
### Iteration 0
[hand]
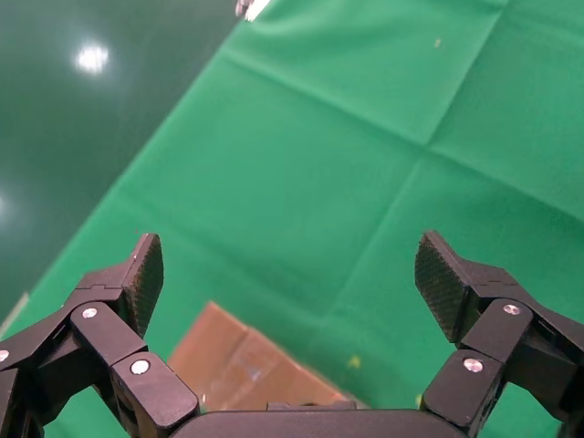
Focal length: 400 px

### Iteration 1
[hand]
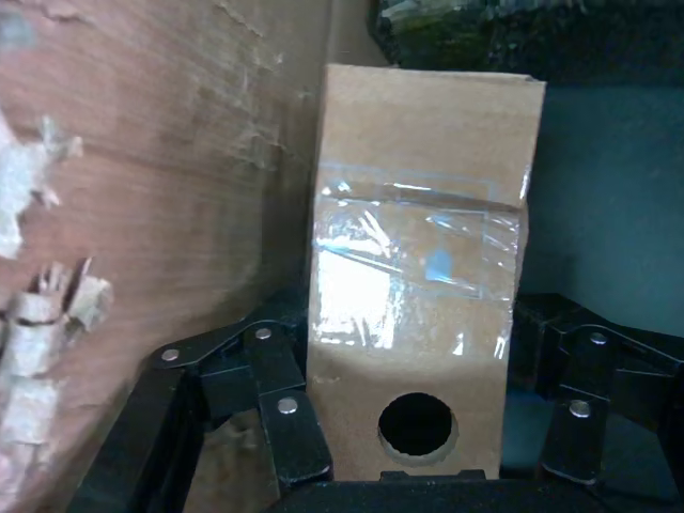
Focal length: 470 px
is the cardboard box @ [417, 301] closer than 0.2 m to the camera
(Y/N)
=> Y
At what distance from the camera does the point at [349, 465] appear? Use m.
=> 0.124 m
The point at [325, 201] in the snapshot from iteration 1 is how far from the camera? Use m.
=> 0.122 m
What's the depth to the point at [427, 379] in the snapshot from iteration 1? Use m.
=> 0.121 m
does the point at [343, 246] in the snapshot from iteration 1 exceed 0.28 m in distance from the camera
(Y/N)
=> N
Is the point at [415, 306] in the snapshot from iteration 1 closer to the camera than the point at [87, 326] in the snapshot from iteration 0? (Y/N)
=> N
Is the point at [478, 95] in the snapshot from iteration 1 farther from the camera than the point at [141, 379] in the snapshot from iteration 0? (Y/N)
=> Y
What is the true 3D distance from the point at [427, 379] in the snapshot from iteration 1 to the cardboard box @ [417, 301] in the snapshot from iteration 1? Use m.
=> 0.021 m
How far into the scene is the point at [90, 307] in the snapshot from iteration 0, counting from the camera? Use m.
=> 0.104 m
